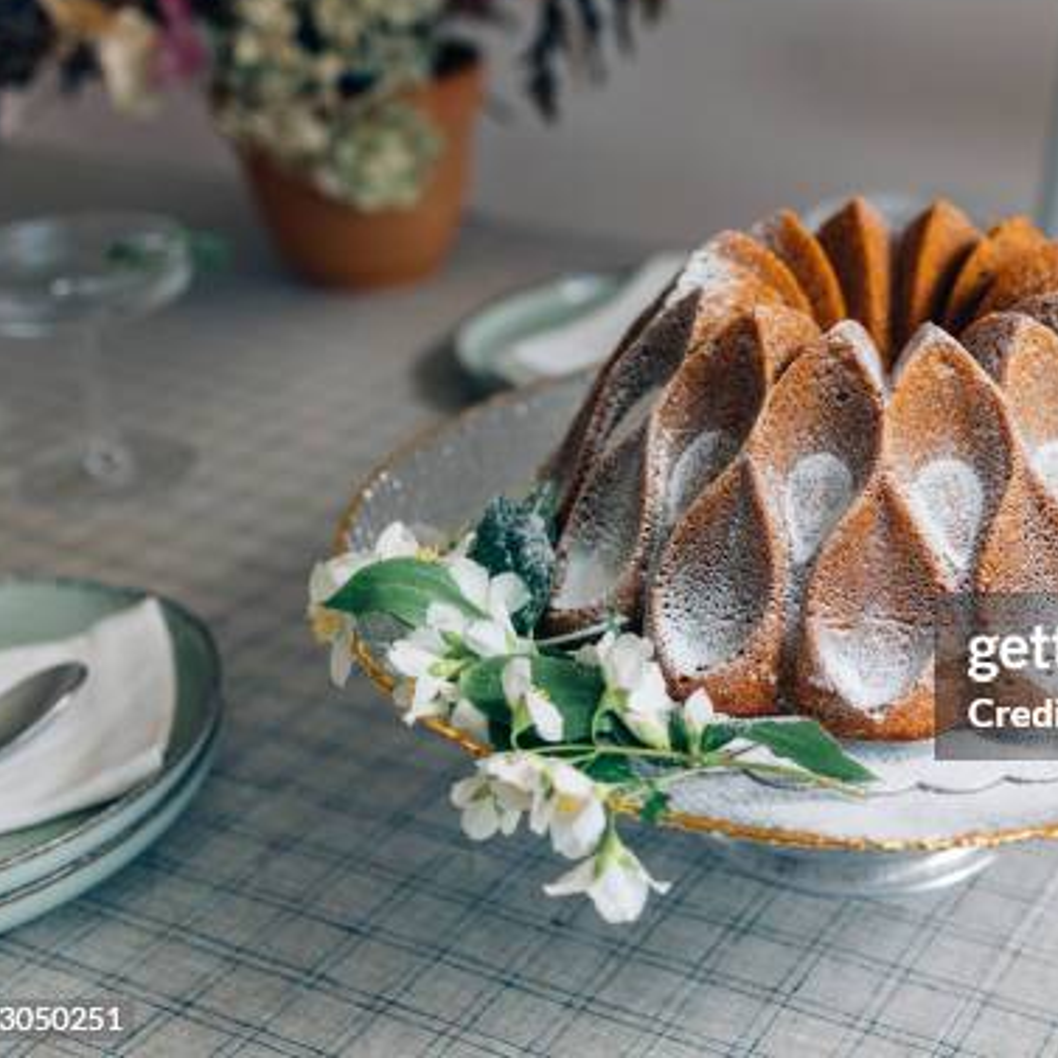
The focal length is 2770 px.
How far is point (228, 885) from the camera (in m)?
0.91
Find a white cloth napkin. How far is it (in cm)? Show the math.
Location: (596, 324)
Edges: (531, 369), (683, 262)
Span in the image = sqrt((683 - 531)**2 + (369 - 262)**2) = 186 px
Real span ~ 8.1 cm
Distance from the camera = focal length * real span / span in the image = 2770 * 8.1 / 186 = 120.6 cm
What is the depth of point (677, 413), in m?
0.89
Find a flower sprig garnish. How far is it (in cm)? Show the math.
Location: (545, 697)
Edges: (338, 557), (854, 787)
Span in the image = sqrt((854 - 338)**2 + (787 - 557)**2) = 565 px
Real span ~ 16.9 cm
Distance from the camera = focal length * real span / span in the image = 2770 * 16.9 / 565 = 82.9 cm
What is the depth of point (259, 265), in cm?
136.8
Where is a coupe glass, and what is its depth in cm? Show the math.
Location: (79, 312)
Edges: (49, 220), (122, 495)
Span in the image = sqrt((122 - 49)**2 + (495 - 220)**2) = 285 px
Real span ~ 12.0 cm
Distance from the camera = focal length * real span / span in the image = 2770 * 12.0 / 285 = 116.6 cm
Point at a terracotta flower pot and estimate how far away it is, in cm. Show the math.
Location: (377, 231)
Edges: (287, 265), (481, 99)
Span in the image = sqrt((481 - 287)**2 + (265 - 99)**2) = 255 px
Real span ~ 12.1 cm
Distance from the camera = focal length * real span / span in the image = 2770 * 12.1 / 255 = 131.4 cm
